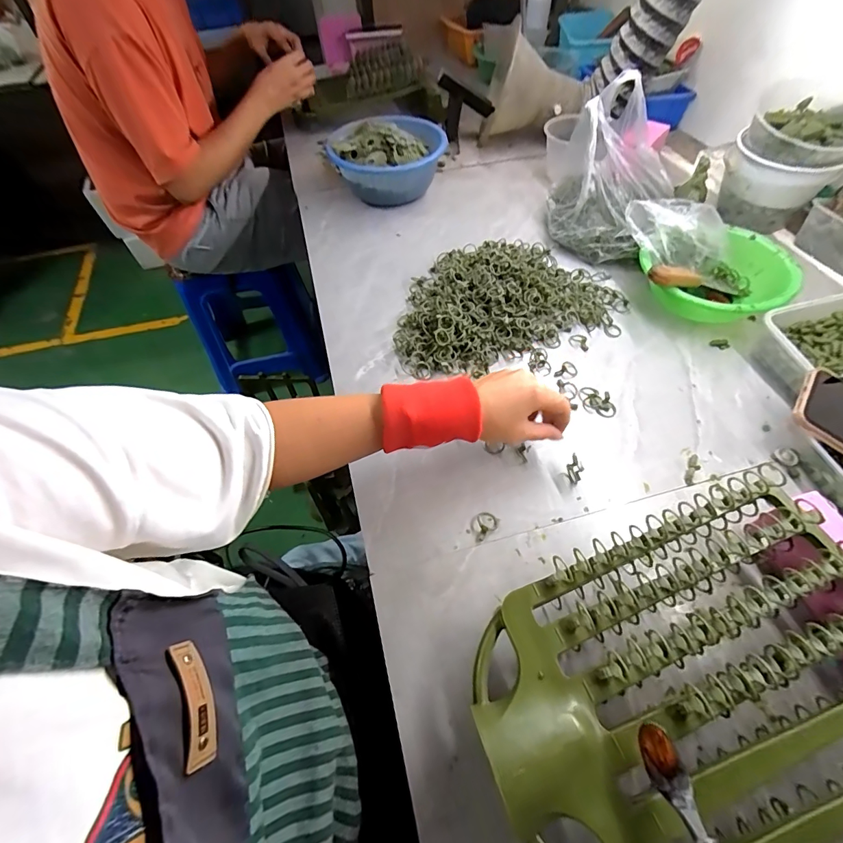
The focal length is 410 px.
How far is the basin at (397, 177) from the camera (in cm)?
82.2
